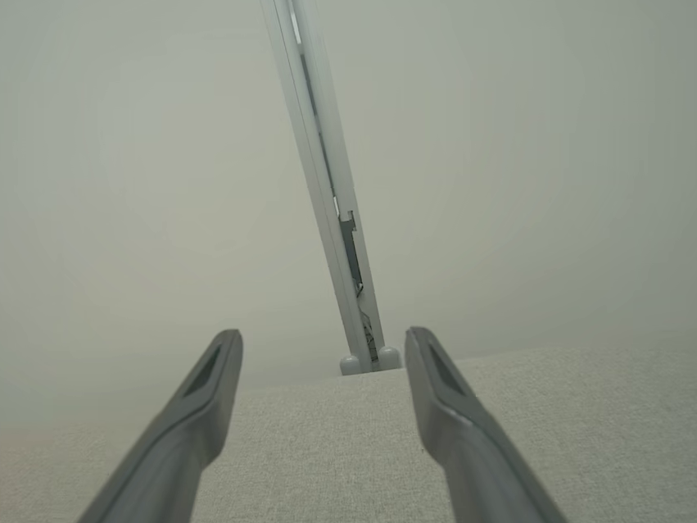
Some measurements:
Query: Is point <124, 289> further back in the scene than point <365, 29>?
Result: Yes.
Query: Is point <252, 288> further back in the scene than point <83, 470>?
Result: Yes.
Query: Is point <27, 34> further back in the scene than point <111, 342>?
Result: No.
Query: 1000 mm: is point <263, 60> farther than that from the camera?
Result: No.
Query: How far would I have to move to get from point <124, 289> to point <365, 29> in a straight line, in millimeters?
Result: ~599 mm
